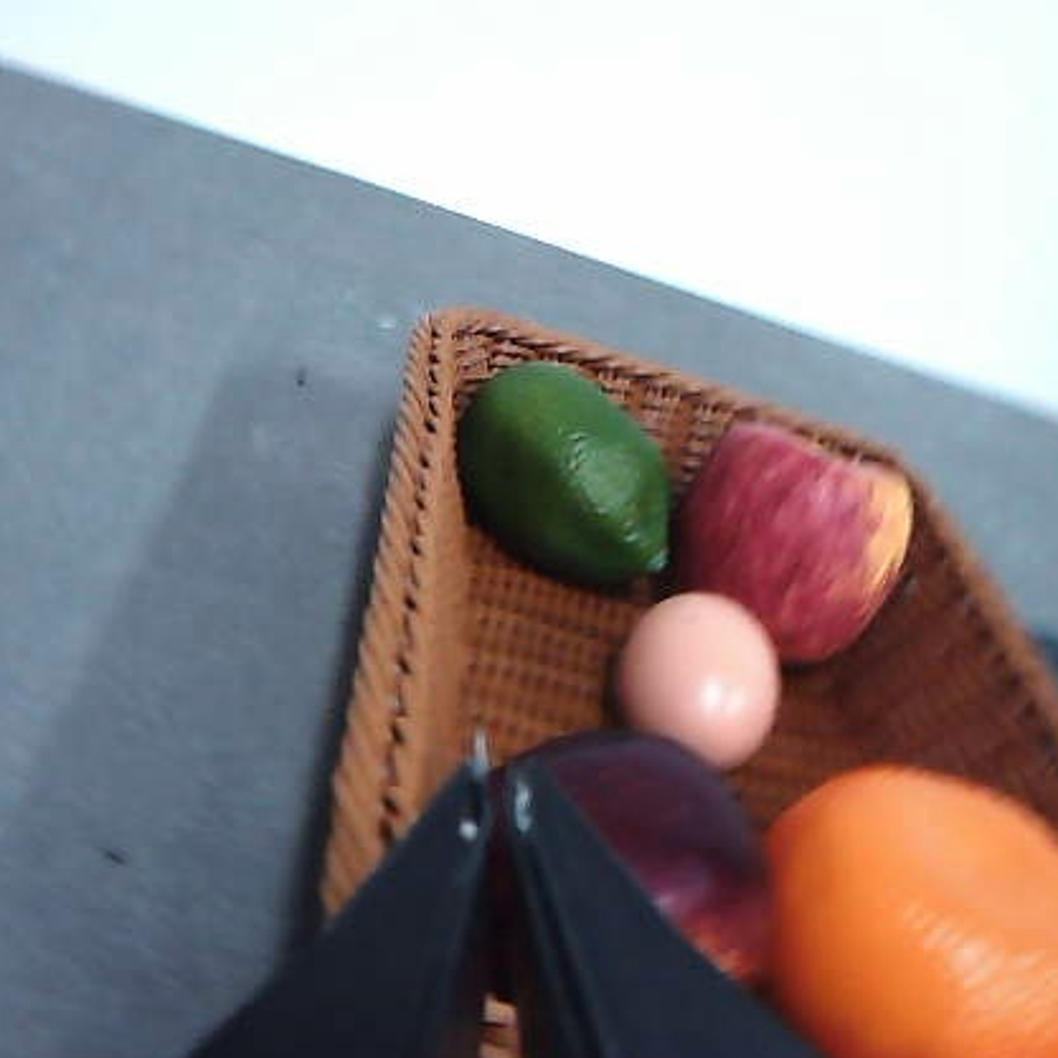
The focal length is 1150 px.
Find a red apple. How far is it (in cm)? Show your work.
Pixel: (795, 536)
Opposite edges: (693, 484), (887, 595)
Size in the image = √((887 − 693)² + (595 − 484)²) = 224 px
True size ≈ 6.8 cm
Depth = focal length × true size ÷ size in the image = 1150 × 6.8 ÷ 224 = 34.9 cm
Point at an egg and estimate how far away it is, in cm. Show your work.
Pixel: (698, 678)
Opposite edges: (627, 637), (778, 709)
Size in the image = √((778 − 627)² + (709 − 637)²) = 167 px
True size ≈ 4.4 cm
Depth = focal length × true size ÷ size in the image = 1150 × 4.4 ÷ 167 = 30.3 cm
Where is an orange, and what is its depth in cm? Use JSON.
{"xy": [947, 937], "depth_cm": 22.1}
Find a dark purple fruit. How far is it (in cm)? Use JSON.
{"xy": [655, 841], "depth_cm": 20.9}
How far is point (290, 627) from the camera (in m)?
0.334
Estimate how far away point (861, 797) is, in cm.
25.1
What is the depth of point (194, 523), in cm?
36.0
